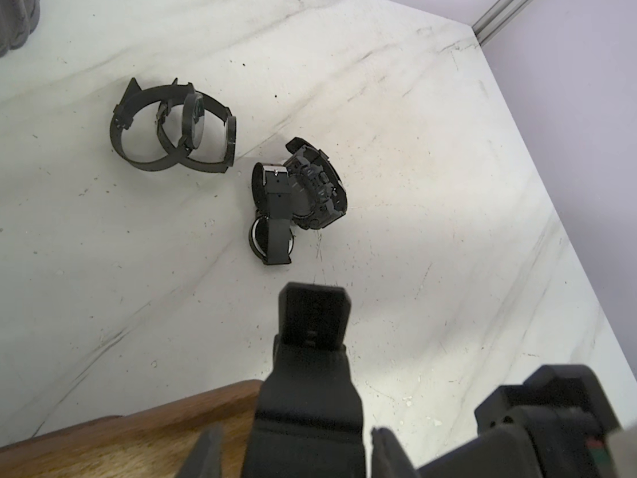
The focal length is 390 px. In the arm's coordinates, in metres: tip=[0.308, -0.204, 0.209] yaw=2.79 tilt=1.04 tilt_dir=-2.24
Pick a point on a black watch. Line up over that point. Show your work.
Black watch: pixel (308, 371)
Going straight down, the gripper lands at: (299, 451)
Gap right in the image: about 0.004 m
Gap up in the image: about 0.018 m
Image right, in the arm's axes = (cos(yaw), sin(yaw)) = (cos(2.79), sin(2.79)) = (-0.939, 0.344)
Image up, in the arm's axes = (-sin(yaw), cos(yaw)) = (-0.344, -0.939)
Move = gap right * image right + gap up * image up = 0.004 * (-0.939, 0.344) + 0.018 * (-0.344, -0.939) = (-0.010, -0.016) m
Target = tip + move = (0.308, -0.204) + (-0.010, -0.016) = (0.298, -0.220) m
Distance to move = sqrt((-0.010)^2 + (-0.016)^2) = 0.019 m
Lined up before the move (within 0.02 m)? 0.019 < 0.02, so yes
